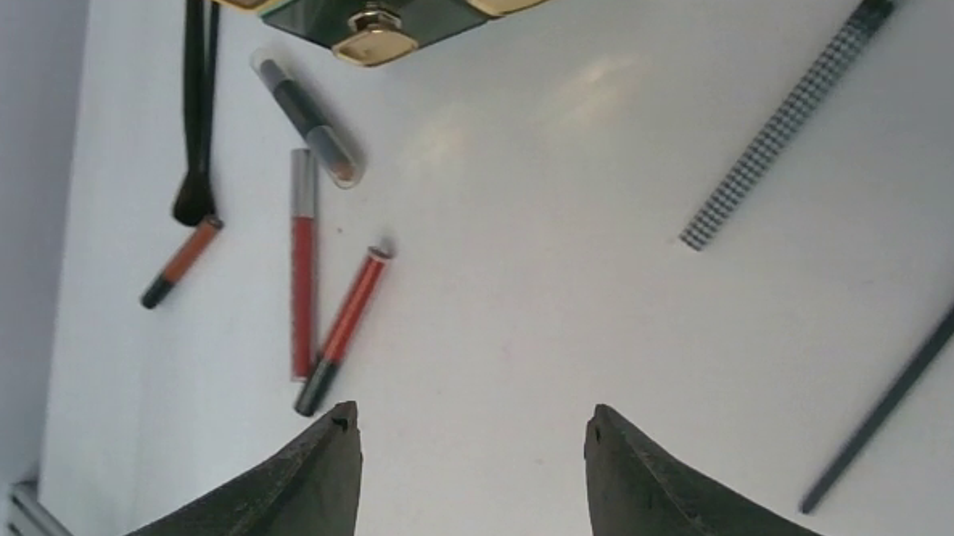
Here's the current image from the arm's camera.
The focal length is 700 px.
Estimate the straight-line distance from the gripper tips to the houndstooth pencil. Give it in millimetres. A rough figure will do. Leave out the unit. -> 171
